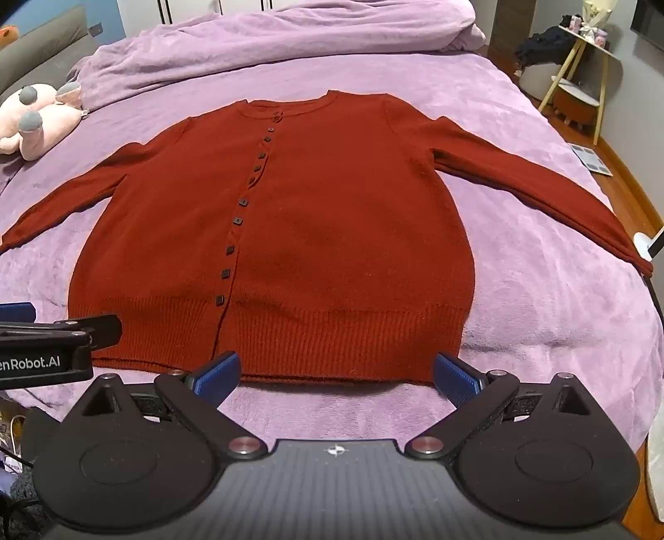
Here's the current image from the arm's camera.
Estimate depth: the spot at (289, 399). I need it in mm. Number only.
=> 252
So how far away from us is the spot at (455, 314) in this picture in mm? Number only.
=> 255
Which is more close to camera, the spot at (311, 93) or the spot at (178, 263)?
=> spot at (178, 263)
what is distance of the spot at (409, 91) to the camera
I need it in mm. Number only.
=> 546
